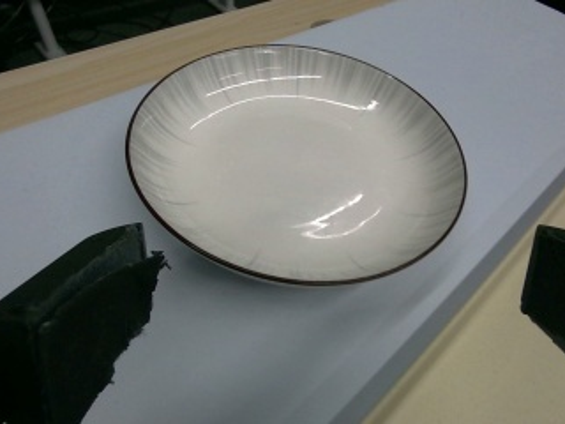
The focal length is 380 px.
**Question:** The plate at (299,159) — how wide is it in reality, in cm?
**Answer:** ~17.6cm

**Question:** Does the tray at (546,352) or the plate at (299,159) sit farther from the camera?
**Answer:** the plate

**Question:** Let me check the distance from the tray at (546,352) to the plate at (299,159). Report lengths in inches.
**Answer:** ~6.6in

